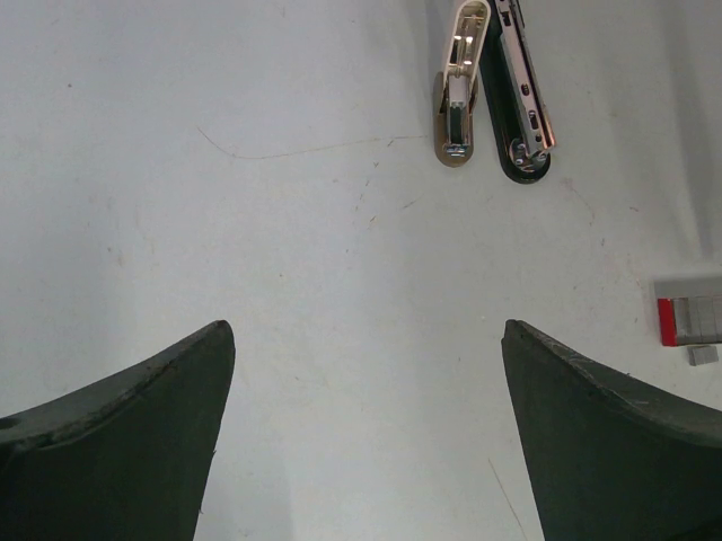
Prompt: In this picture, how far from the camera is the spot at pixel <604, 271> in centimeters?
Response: 35.8 cm or so.

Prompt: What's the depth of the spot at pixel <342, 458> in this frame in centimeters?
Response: Around 33.1 cm.

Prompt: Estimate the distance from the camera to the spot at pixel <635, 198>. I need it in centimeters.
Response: Estimated at 36.5 cm.

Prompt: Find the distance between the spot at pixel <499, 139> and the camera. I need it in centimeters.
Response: Somewhere near 35.9 cm.

